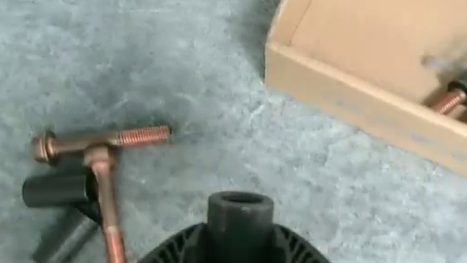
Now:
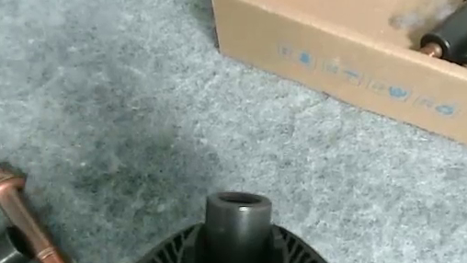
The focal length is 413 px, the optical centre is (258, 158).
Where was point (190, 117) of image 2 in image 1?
[236, 142]
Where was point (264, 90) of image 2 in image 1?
[302, 121]
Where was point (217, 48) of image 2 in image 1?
[262, 78]
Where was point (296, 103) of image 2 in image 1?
[330, 135]
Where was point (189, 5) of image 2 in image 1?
[238, 34]
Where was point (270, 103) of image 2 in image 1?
[307, 133]
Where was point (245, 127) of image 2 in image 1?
[284, 154]
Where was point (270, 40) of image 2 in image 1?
[312, 85]
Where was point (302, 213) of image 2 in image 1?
[330, 235]
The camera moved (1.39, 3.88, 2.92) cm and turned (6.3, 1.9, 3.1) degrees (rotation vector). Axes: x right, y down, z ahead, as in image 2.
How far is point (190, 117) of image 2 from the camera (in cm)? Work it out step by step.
In image 1: (236, 142)
Lens distortion: small
Corrected for the turn = (236, 142) rotated by (-6.3, -1.9, -3.1) degrees = (223, 189)
Disparity in y = 189 − 117 = 72 px
Pixels from centre = 189 − 158 = 31 px
Depth = (focal length × move down − pixels from centre × move ahead) / disparity = (413 × 3.88 − 31 × 2.92) / 72 = (1602.44 − 90.52) / 72 = 1511.92 / 72 = 21.0 cm
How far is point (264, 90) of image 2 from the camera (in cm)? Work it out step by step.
In image 1: (302, 121)
Lens distortion: small
Corrected for the turn = (302, 121) rotated by (-6.3, -1.9, -3.1) degrees = (287, 165)
Disparity in y = 165 − 90 = 75 px
Pixels from centre = 165 − 158 = 7 px
Depth = (focal length × move down − pixels from centre × move ahead) / disparity = (413 × 3.88 − 7 × 2.92) / 75 = (1602.44 − 20.44) / 75 = 1582 / 75 = 21.1 cm
